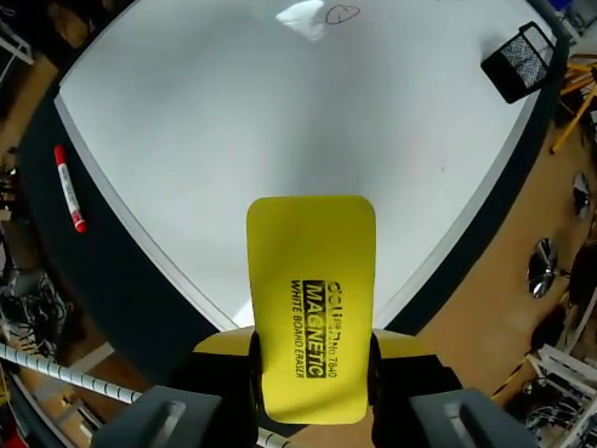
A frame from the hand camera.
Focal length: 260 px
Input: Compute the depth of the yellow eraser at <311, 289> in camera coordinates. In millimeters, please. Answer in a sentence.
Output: Relative to the camera, the yellow eraser at <311, 289> sits at a depth of 90mm.
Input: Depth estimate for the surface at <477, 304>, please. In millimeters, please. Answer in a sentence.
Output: The camera is separated from the surface at <477, 304> by 250mm.
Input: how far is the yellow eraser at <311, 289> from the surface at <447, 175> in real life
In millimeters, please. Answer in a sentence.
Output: From the surface at <447, 175> to the yellow eraser at <311, 289> it is 225mm.
